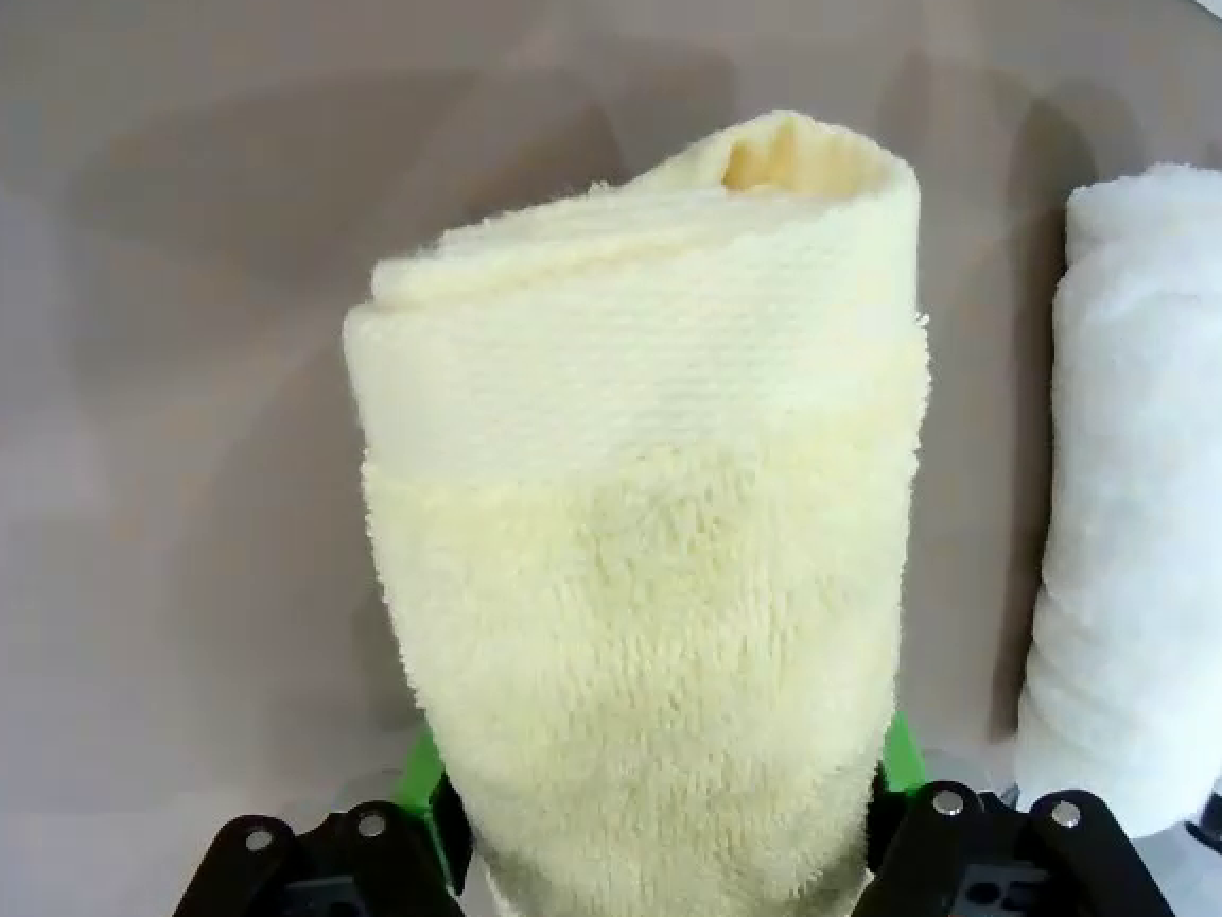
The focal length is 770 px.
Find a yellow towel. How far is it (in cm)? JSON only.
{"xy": [641, 398], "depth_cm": 7.9}
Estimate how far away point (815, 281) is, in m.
0.079
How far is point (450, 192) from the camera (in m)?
0.121
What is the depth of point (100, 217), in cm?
9.4
